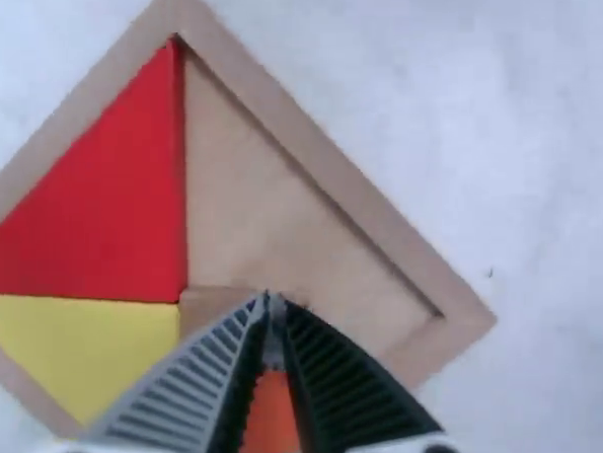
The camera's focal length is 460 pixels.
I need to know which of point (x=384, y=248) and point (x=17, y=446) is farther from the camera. point (x=17, y=446)
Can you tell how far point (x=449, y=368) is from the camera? 0.129 m
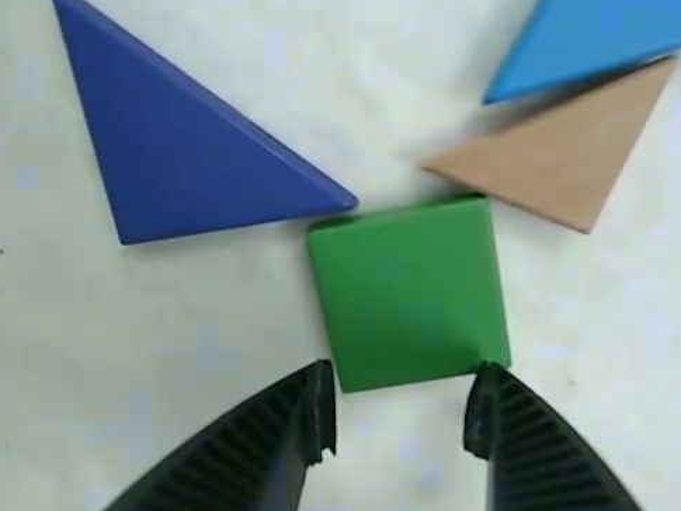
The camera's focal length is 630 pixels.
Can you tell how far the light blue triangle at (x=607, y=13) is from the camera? 0.103 m
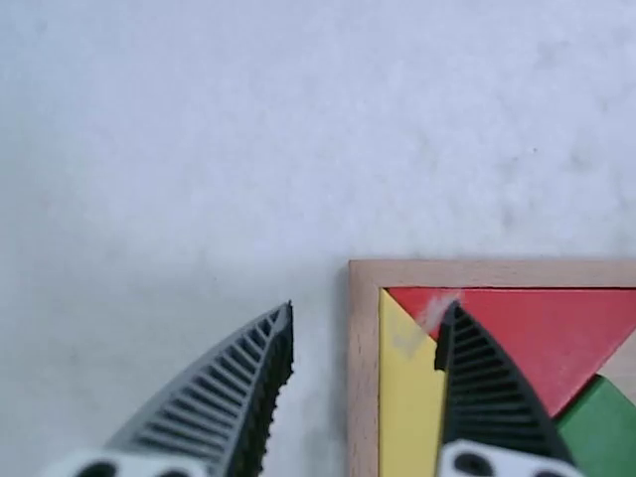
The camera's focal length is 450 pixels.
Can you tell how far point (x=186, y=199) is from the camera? 0.163 m
